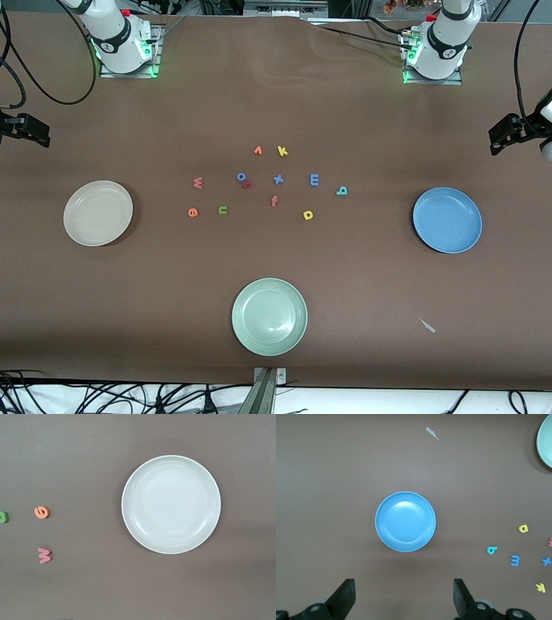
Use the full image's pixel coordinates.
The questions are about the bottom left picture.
Question: width check, the beige plate at <170, 504> vs 40 cm: is it wider
(Y/N)
Answer: N

Question: Camera distance of the beige plate at <170, 504>? Answer in centimetres. Leave out the unit.
Answer: 52.4

